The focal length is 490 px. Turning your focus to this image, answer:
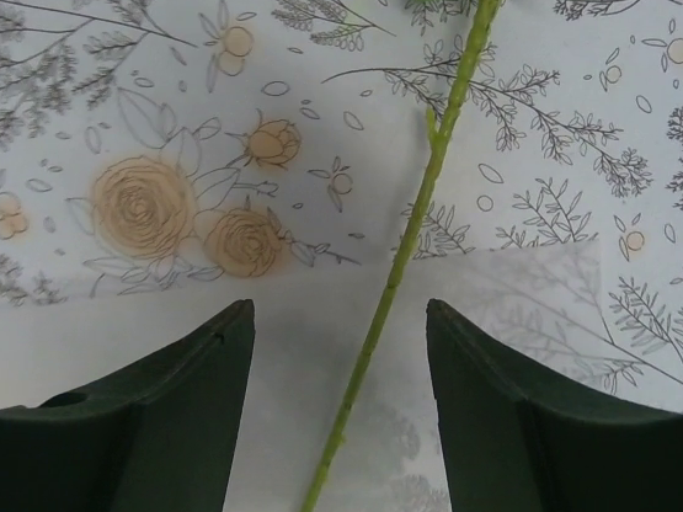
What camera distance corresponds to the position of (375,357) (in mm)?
194

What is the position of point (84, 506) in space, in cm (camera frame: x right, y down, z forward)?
(-3.2, 3.1, 6.0)

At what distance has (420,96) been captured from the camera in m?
0.178

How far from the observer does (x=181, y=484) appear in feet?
0.279

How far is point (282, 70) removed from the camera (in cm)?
17.6

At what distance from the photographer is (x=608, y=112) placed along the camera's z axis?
180 mm

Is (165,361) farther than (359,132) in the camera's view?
No

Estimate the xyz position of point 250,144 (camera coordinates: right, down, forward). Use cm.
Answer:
(-3.4, -4.2, 18.0)

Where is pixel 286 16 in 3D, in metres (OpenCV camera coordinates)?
(-0.020, -0.087, 0.173)

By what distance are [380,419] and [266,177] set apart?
0.352ft

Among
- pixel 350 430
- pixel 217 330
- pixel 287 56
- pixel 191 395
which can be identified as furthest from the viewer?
pixel 350 430

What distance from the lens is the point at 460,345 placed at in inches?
4.15

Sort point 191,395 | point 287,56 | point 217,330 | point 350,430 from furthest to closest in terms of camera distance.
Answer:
1. point 350,430
2. point 287,56
3. point 217,330
4. point 191,395

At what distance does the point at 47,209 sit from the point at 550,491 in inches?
7.49

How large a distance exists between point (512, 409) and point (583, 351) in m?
0.143

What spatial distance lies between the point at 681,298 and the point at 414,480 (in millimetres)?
132

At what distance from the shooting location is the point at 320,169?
0.596 feet

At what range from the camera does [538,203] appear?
0.607ft

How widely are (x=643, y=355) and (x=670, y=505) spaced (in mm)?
179

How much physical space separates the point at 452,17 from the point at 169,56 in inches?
4.10

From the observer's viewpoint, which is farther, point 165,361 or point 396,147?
point 396,147

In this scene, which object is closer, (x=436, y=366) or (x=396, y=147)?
(x=436, y=366)

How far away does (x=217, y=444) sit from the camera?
0.108m
